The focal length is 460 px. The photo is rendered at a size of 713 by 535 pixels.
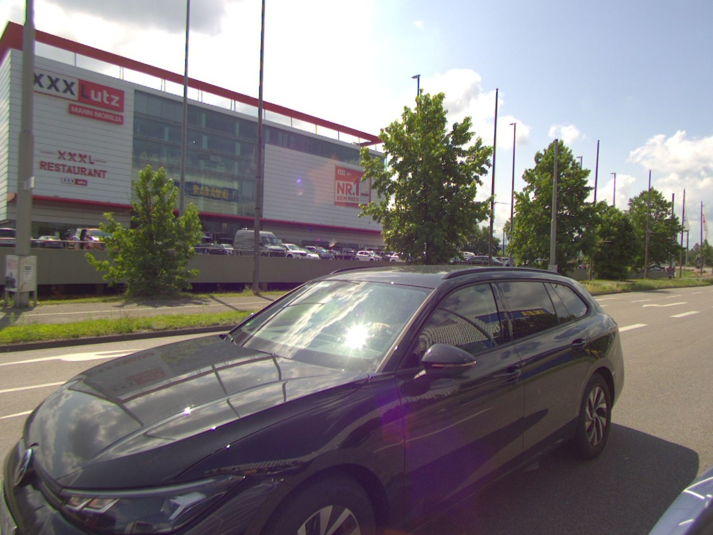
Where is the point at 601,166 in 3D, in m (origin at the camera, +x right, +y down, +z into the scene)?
(20.15, -7.99, 39.73)

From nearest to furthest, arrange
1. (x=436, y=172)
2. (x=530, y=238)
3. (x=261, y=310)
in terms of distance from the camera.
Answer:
(x=261, y=310) < (x=436, y=172) < (x=530, y=238)

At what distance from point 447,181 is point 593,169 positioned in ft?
55.3

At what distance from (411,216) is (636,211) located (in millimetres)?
41187

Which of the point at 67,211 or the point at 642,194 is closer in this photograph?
the point at 642,194

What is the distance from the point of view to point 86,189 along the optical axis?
63.7m

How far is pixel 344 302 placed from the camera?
9.97 feet

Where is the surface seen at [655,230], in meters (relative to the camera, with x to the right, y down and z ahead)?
(32.51, -3.87, 53.04)

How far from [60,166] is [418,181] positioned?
58.2 meters

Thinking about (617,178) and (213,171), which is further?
(213,171)

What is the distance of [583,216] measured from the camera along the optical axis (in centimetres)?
3609

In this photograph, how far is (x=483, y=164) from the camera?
977 inches

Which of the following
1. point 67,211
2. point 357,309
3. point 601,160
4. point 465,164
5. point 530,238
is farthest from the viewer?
point 67,211

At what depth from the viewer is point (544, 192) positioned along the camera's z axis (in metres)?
35.4

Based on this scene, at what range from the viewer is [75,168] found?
6261 cm

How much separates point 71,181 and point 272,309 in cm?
7154

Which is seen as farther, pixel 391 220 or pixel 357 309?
pixel 391 220

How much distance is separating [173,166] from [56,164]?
17045mm

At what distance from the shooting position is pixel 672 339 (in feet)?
32.2

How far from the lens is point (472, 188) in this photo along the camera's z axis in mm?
21903

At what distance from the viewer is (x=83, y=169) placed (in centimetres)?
6330

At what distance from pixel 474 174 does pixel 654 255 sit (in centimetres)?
3906

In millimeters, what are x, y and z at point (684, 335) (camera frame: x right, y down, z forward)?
(6857, 1382, 10256)
